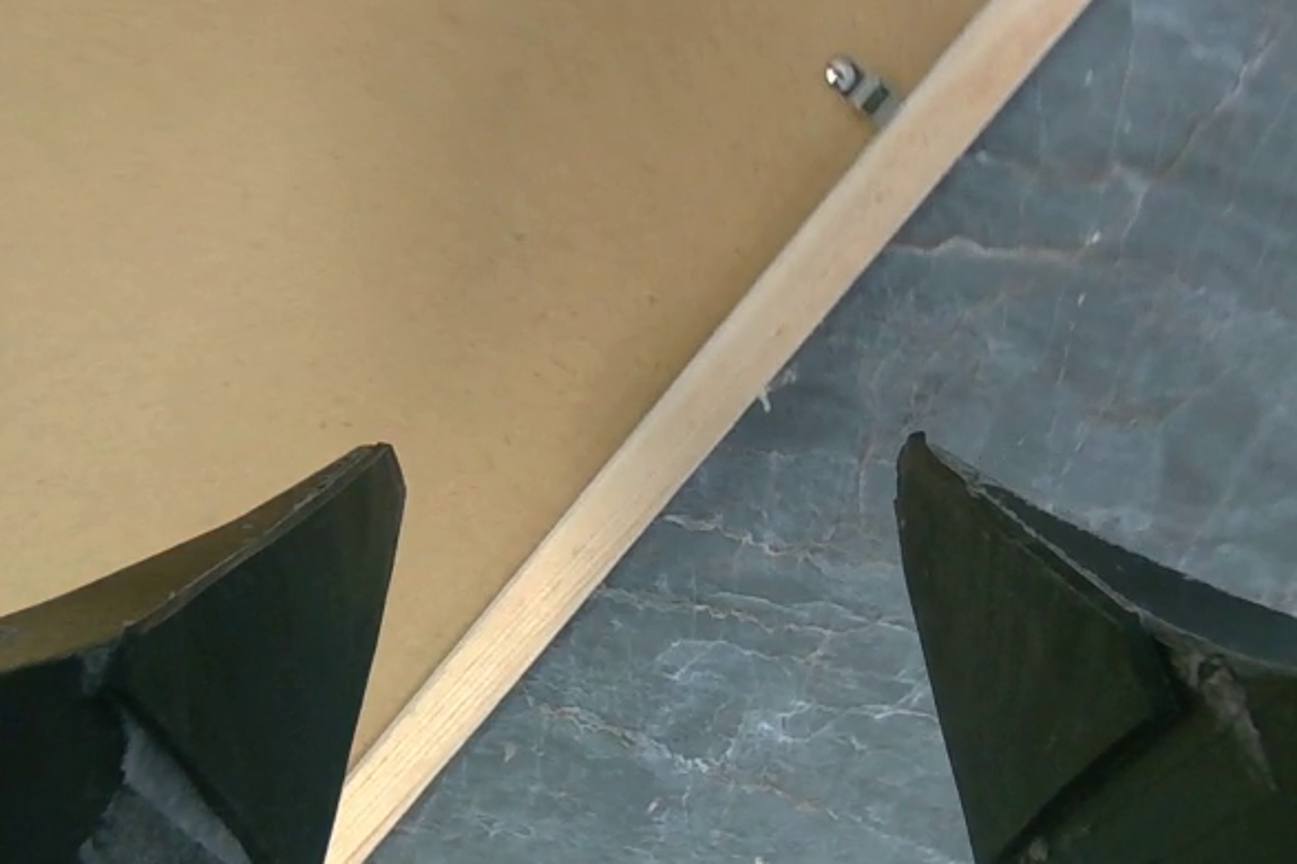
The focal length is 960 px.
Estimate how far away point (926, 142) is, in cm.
21.1
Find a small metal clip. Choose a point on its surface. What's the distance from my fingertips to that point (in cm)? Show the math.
Where the fingertips would meet: at (645, 464), depth ≈ 15.0 cm
Small metal clip: at (858, 87), depth ≈ 21.4 cm
Forward = object depth − fingertip depth = 21.4 − 15.0 = 6.4 cm
Right of the fingertips ≈ 4.7 cm
Down from the fingertips ≈ -7.7 cm
Total distance = √(forward² + right² + down²) = √(6.4² + 4.7² + (-7.7)²) = 11.1 cm
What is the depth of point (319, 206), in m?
0.213
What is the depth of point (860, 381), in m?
0.230
